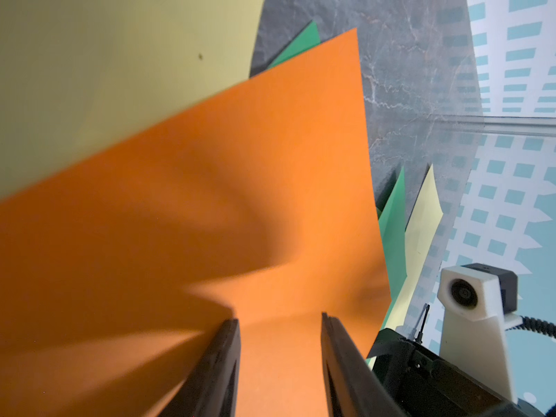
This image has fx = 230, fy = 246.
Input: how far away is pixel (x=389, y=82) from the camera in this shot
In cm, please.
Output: 14.4
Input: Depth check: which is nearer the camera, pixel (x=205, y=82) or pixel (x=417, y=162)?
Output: pixel (x=205, y=82)
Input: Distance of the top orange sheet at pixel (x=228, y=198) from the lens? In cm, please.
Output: 7.7
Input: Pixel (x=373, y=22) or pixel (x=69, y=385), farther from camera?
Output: pixel (x=373, y=22)
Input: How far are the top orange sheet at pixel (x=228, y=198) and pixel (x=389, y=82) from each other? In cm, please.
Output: 13.0
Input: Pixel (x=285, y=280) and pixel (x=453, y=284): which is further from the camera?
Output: pixel (x=453, y=284)
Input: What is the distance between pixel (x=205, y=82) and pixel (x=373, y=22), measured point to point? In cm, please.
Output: 10.1
